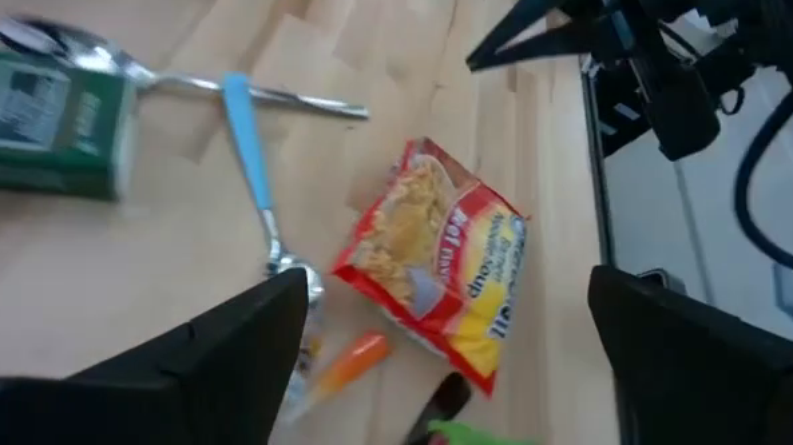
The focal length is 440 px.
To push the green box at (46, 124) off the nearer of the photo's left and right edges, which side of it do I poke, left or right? right
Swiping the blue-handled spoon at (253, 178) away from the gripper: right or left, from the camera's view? left
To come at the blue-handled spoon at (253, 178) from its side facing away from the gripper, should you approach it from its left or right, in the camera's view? left
